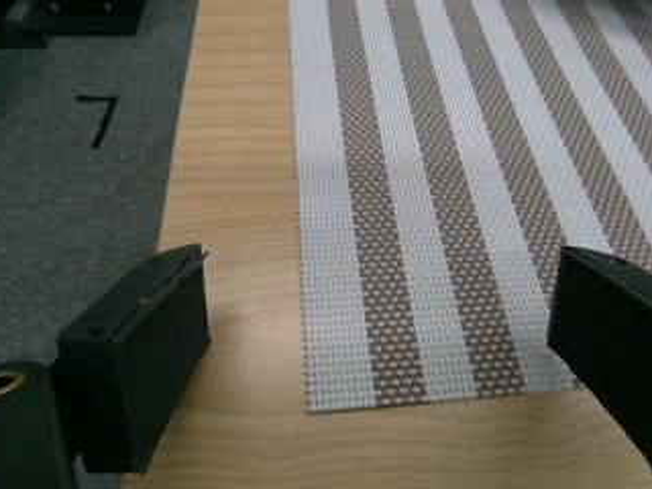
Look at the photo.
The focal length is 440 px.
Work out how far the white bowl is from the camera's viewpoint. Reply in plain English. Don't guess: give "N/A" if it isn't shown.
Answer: N/A
